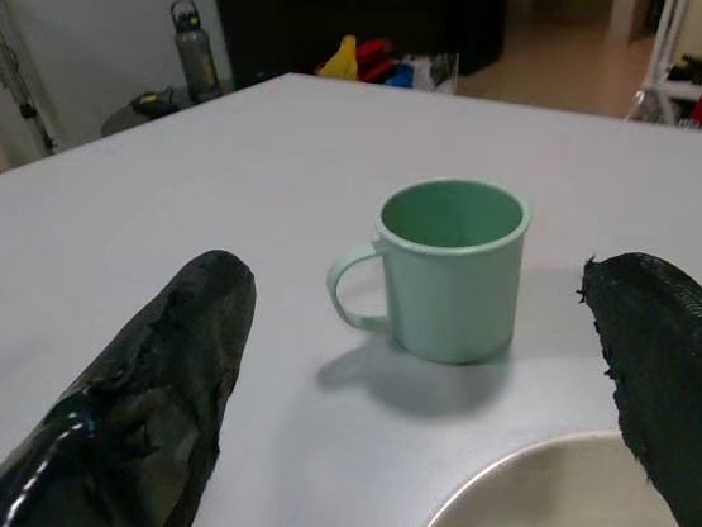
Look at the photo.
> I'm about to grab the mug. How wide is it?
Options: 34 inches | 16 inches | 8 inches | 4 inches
4 inches
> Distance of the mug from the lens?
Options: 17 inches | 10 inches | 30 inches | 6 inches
10 inches
